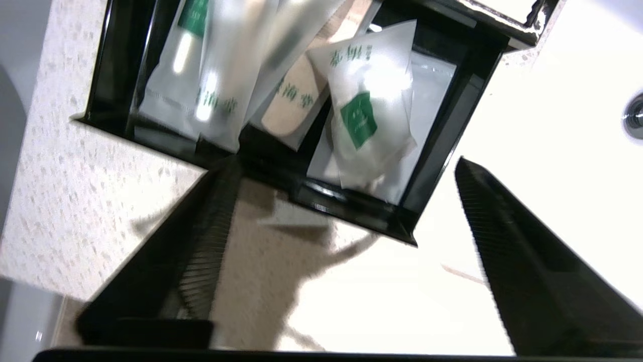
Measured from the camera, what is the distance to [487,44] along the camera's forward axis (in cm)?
18.7

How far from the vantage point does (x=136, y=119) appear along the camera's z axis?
21.4cm

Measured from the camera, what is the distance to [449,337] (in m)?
0.279

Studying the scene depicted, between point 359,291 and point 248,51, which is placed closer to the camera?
point 248,51

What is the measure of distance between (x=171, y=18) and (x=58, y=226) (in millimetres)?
179

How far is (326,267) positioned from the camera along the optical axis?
26.1 cm

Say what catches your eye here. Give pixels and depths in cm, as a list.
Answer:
- long packet [226,75]: 18.7 cm
- squarish green-labelled packet [362,120]: 19.5 cm

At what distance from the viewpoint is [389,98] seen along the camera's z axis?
190 millimetres

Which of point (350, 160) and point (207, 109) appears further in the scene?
point (350, 160)

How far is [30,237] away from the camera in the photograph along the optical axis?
0.249 m

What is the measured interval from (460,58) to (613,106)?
310mm

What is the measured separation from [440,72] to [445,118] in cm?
3.1

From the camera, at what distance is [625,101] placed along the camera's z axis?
0.381 m

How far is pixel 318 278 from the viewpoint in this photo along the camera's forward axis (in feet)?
0.865

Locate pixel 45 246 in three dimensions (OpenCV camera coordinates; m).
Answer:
(-0.215, 0.045, 0.252)

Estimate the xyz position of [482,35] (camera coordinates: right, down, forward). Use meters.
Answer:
(0.089, -0.085, 0.180)

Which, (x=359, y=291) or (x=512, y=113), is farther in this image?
(x=512, y=113)

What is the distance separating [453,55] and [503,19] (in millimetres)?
50
